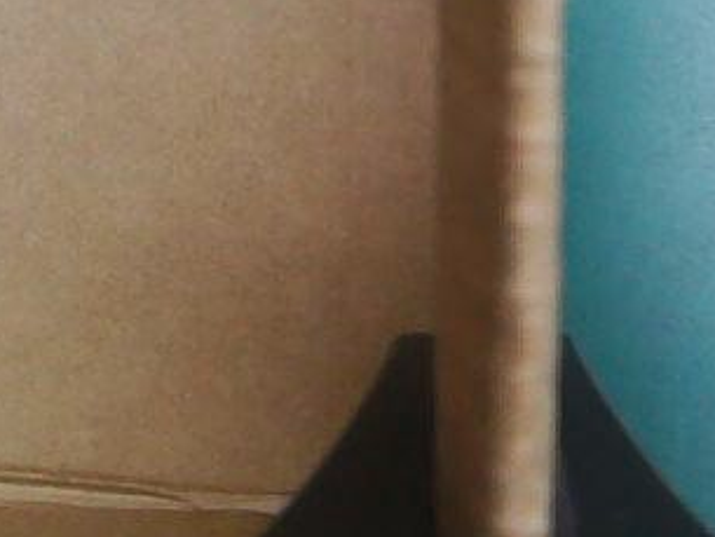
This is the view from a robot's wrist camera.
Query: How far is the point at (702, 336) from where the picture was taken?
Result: approximately 30.2 centimetres
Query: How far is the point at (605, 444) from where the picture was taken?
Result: approximately 9.6 centimetres
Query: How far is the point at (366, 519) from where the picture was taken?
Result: approximately 8.7 centimetres
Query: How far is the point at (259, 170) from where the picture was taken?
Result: approximately 16.3 centimetres
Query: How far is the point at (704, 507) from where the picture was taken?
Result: approximately 30.2 centimetres
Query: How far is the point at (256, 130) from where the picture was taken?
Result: approximately 16.2 centimetres
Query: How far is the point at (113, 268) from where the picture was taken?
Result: approximately 16.9 centimetres
